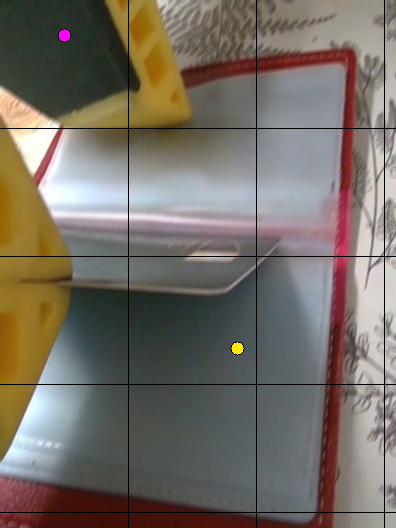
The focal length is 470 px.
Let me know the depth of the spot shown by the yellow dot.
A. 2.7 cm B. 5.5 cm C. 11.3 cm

C.

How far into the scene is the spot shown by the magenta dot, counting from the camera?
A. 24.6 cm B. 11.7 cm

B.

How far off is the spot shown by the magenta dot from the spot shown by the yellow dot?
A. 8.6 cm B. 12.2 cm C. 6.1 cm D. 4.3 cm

A.

